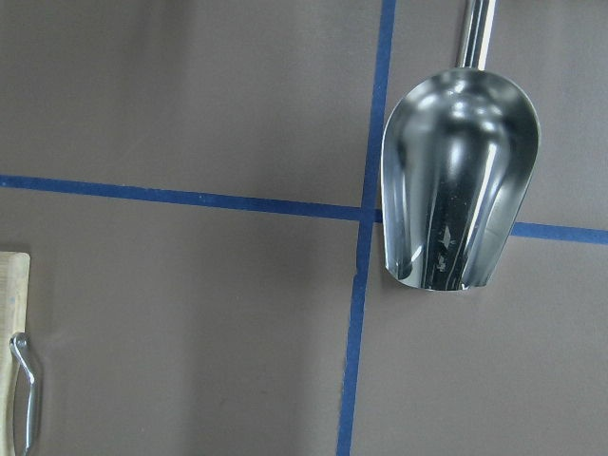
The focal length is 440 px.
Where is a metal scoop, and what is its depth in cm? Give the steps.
Position in the image: (456, 181)
Edge pixels: (382, 145), (538, 145)
Size in the image = 538 − 382 = 156 px
Real size ≈ 9.7 cm
Distance = focal length × real size ÷ size in the image = 440 × 9.7 ÷ 156 = 27.4 cm
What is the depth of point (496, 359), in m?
0.314
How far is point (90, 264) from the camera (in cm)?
34.3
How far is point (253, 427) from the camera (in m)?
0.328
